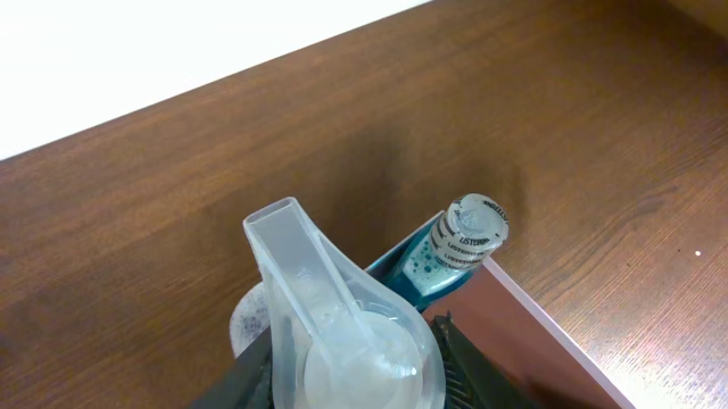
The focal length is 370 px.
Let me know the depth of point (428, 17). Measure in mm.
550 mm.
dist point (471, 269) to point (182, 86)? Measure in mm.
383 mm.
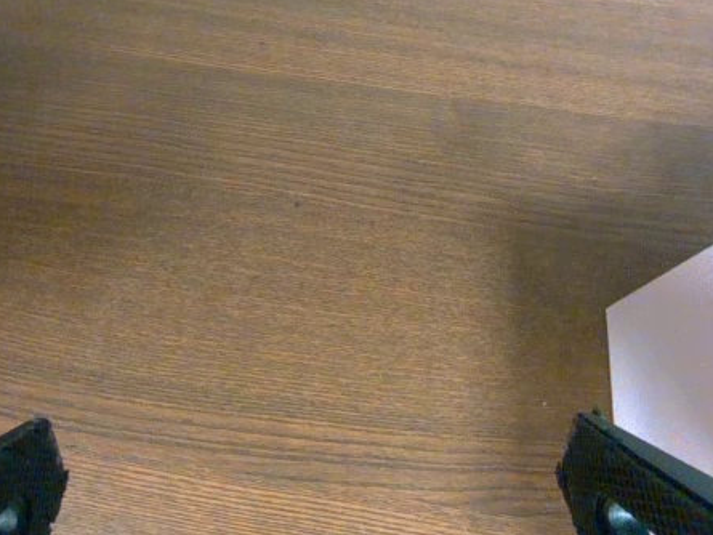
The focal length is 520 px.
Let me know the depth of point (433, 337). Measure in mm.
315 mm.
dist point (696, 229) to point (484, 460)? Measure in mm.
214 mm.
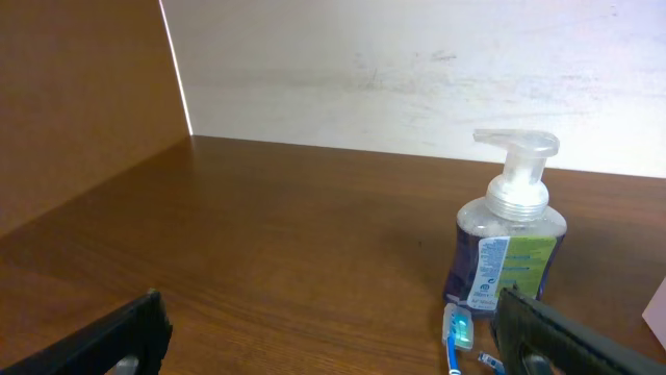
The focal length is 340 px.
Let me know the depth of point (230, 94). Measure in mm.
695 mm.
dist point (446, 332) to point (405, 343)? Measure in mm.
36 mm.
